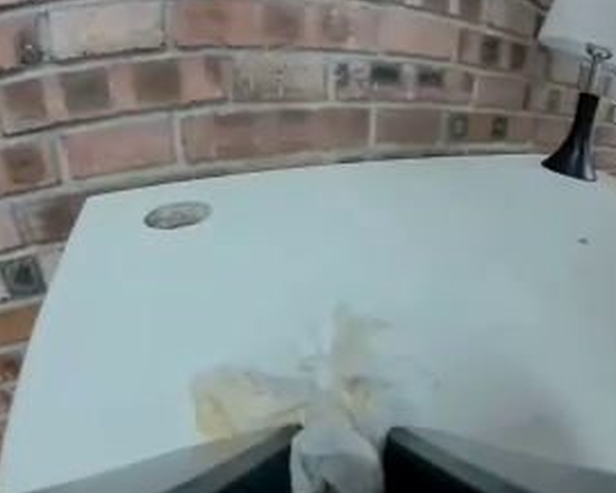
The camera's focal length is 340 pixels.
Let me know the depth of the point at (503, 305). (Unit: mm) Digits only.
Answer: 191
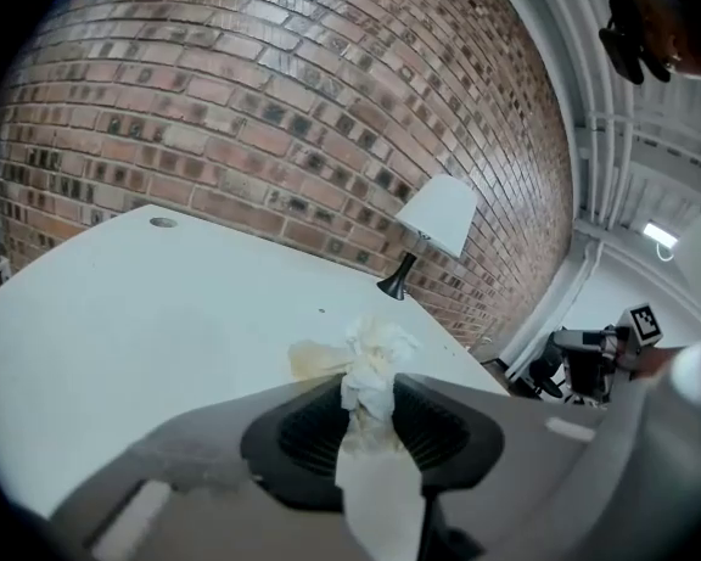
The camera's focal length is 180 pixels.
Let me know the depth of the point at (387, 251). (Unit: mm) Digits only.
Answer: 616
